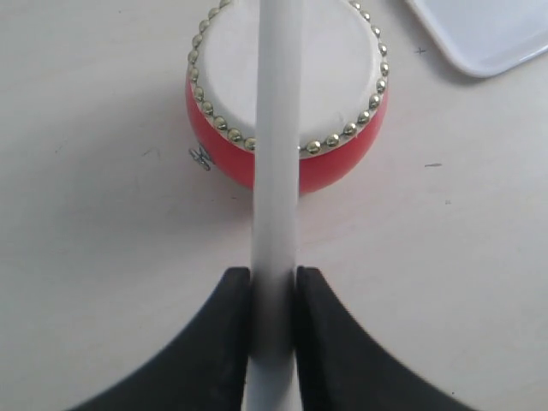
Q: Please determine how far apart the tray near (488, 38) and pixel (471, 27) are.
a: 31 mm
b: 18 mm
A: b: 18 mm
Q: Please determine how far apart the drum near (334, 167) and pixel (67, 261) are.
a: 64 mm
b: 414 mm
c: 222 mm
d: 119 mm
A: c: 222 mm
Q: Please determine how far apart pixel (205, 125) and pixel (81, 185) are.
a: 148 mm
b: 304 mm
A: a: 148 mm
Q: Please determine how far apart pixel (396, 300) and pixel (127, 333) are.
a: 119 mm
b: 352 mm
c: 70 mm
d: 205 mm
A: d: 205 mm
